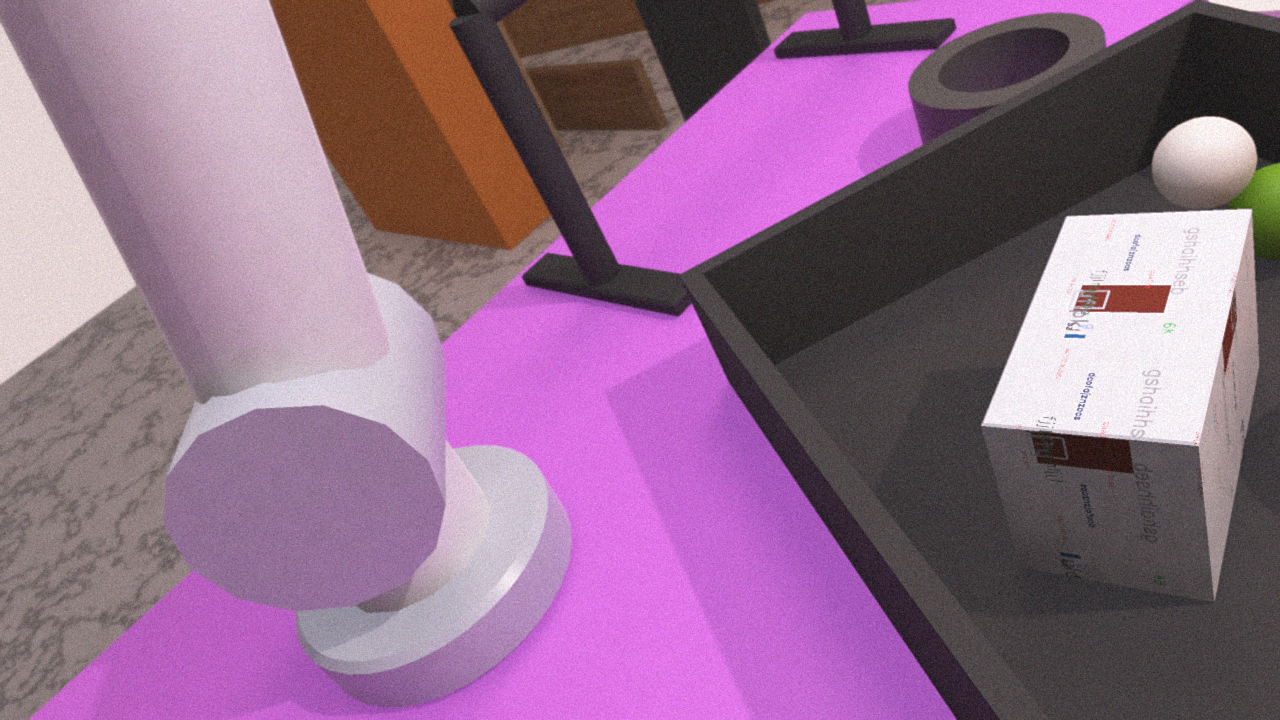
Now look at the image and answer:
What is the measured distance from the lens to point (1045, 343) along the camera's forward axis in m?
0.338

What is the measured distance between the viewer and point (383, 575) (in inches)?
15.90

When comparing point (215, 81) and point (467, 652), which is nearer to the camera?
point (215, 81)

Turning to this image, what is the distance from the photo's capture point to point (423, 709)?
1.429 ft

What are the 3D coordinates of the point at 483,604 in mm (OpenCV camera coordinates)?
(-69, 108, 422)

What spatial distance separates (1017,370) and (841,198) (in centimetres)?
17.2

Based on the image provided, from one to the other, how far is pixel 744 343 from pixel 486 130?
2533mm

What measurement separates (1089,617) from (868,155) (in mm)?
394

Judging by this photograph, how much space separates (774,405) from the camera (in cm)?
38.1

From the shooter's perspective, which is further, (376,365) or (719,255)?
(719,255)

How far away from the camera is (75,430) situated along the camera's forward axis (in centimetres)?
325.5

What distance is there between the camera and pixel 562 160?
599 millimetres

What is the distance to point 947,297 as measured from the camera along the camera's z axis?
50.3 centimetres

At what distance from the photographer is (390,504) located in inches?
15.14

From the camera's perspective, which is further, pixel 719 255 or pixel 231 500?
pixel 719 255

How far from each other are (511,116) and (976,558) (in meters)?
0.364

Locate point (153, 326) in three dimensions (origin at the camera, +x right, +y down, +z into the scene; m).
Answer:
(-1.900, -0.131, 3.741)
